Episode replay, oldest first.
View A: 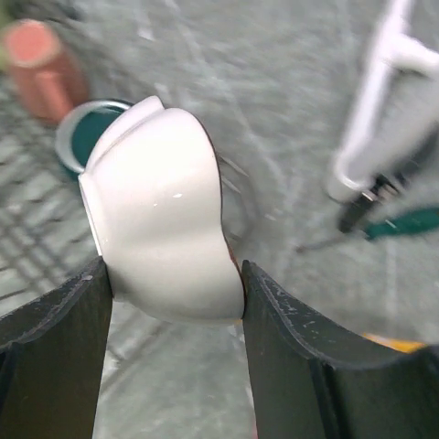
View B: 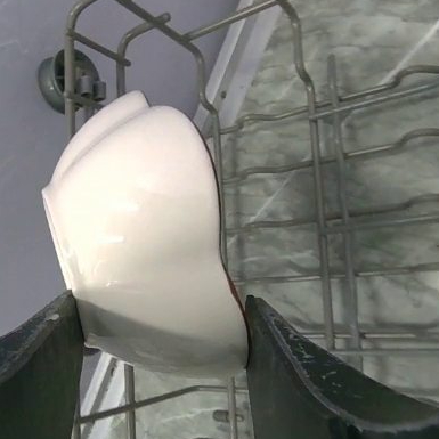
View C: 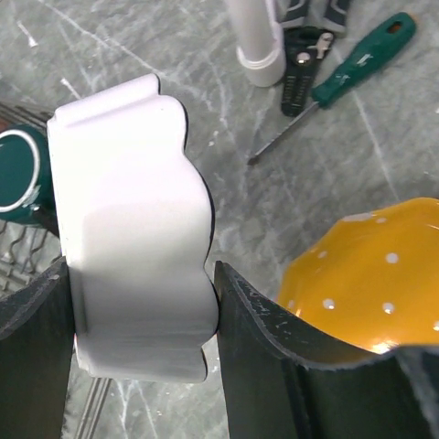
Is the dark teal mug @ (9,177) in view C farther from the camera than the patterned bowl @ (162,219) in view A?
Yep.
